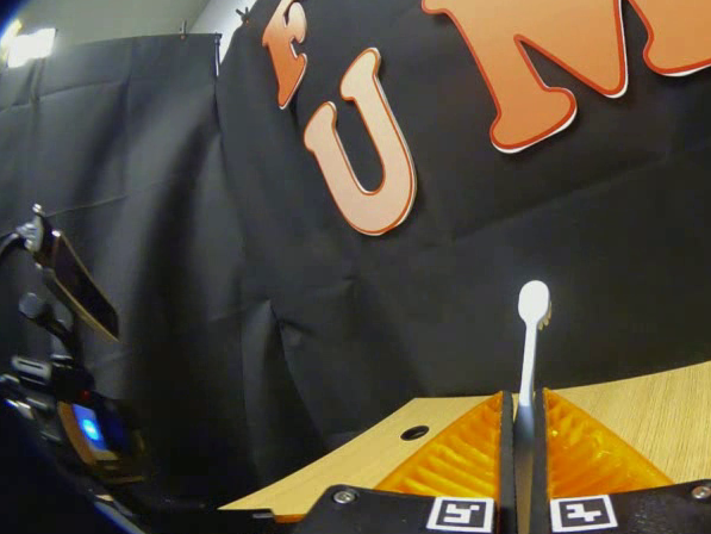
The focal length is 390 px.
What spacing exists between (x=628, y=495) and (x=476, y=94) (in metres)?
0.487

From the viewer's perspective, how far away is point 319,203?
0.809 meters

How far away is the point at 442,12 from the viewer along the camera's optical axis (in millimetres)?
410

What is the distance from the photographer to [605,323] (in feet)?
1.318

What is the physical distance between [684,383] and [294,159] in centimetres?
86.3

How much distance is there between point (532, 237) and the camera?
440mm

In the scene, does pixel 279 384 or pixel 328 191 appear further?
pixel 279 384

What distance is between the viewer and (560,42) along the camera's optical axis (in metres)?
0.304

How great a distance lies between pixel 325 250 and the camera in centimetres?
83.5

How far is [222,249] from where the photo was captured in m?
1.016

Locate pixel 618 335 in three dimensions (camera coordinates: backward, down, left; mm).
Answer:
(-393, 109, -320)

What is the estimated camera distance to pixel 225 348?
98.3cm

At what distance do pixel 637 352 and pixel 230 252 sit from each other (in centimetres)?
96.5

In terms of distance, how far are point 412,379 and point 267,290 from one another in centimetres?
47.1

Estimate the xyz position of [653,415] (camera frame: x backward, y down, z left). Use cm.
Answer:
(-30.5, 20.8, -30.5)

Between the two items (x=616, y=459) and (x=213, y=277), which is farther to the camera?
(x=213, y=277)

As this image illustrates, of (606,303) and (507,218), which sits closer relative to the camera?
(606,303)
